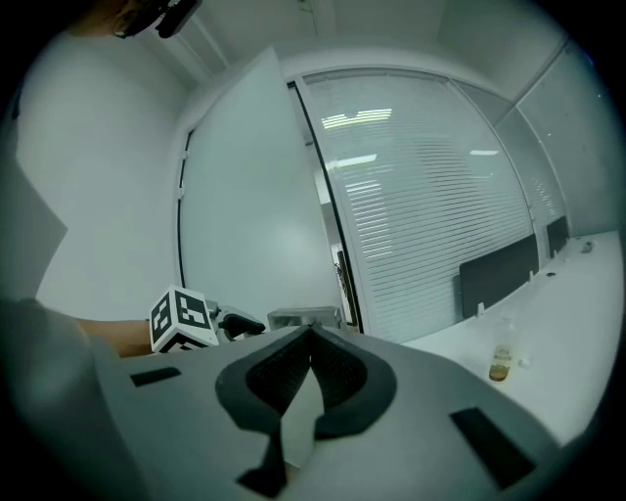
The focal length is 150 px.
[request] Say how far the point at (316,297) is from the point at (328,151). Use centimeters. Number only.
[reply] 61
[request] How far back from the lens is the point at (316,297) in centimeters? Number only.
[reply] 55
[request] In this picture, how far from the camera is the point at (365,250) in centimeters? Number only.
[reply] 52
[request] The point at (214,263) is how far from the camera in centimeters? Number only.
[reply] 64
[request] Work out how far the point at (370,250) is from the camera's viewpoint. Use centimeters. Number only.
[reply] 52
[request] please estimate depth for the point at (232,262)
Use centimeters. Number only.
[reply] 62
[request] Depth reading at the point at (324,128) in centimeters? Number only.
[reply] 57
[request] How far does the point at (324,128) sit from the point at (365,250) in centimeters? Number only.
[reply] 59
